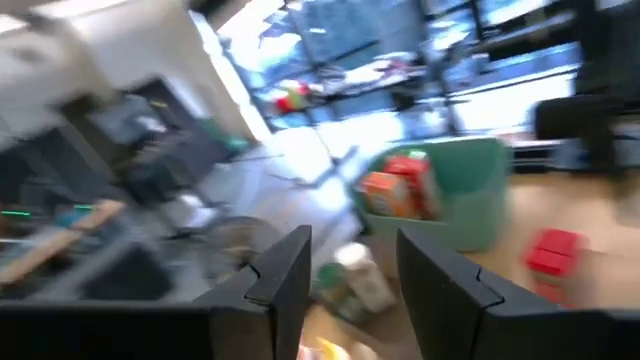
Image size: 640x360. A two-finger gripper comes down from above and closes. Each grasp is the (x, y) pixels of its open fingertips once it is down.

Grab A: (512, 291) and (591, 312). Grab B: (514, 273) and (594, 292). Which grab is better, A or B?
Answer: B

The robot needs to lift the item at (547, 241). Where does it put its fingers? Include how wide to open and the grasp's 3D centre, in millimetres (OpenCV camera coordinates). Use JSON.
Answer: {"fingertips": [[519, 266], [595, 281]], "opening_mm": 74, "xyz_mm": [272, 106, 375]}

